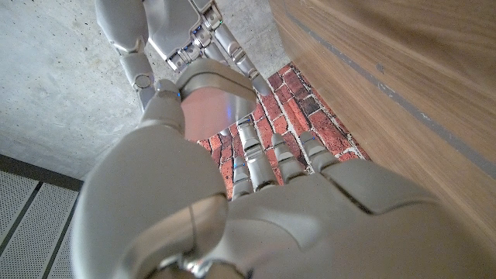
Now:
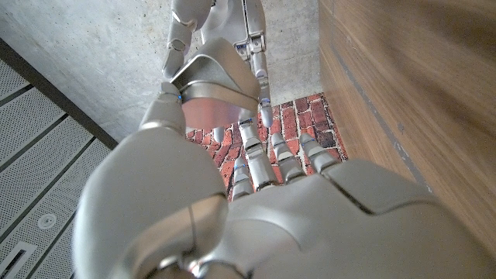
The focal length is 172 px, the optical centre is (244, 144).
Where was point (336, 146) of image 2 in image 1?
[320, 107]
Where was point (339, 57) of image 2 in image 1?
[298, 21]
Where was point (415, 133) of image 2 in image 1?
[395, 68]
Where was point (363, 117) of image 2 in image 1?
[339, 71]
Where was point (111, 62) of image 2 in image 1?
[68, 111]
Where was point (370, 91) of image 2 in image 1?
[339, 43]
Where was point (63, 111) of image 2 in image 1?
[36, 181]
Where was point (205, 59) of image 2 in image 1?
moved
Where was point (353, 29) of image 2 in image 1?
out of view
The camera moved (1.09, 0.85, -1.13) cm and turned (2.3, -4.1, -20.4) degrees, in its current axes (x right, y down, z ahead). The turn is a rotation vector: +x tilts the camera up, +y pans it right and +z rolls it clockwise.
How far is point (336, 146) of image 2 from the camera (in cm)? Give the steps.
In image 1: (320, 107)
Lens distortion: small
With the camera's turn undone = (320, 107) rotated by (-2.3, 4.1, 20.4) degrees = (342, 145)
Shift in x = 342 - 336 = 6 px, too small to triangulate
Depth by eye ~ 62.8 cm
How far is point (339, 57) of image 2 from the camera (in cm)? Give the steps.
In image 1: (298, 21)
Lens distortion: small, but non-square pixels can throw off triangulation
Depth by eye ~ 50.6 cm
